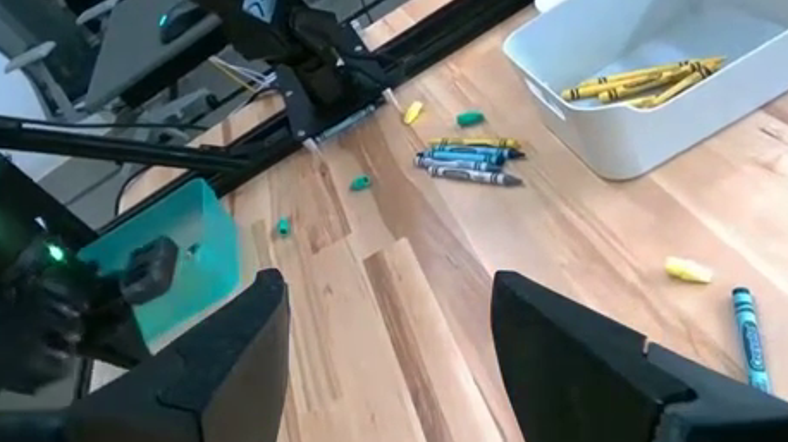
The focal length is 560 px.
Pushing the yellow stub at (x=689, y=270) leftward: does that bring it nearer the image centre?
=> yes
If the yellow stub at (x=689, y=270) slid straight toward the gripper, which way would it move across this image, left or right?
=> left
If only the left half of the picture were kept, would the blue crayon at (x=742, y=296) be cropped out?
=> yes
